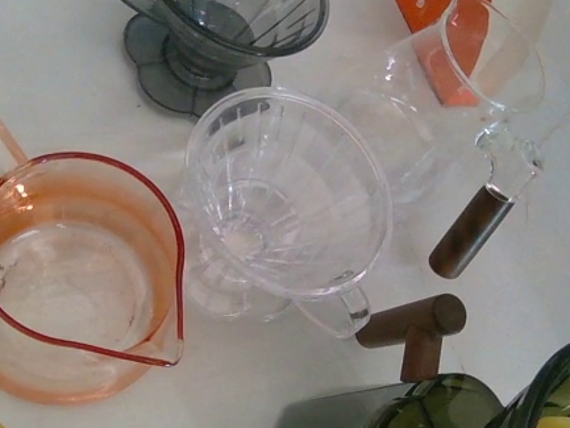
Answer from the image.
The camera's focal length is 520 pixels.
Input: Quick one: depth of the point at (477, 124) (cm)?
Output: 30.4
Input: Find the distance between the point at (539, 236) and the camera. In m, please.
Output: 0.431
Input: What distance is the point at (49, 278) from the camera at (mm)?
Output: 254
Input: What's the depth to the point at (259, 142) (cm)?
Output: 27.3
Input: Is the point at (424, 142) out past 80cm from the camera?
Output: no
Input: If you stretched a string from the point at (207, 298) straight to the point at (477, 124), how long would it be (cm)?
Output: 18.3
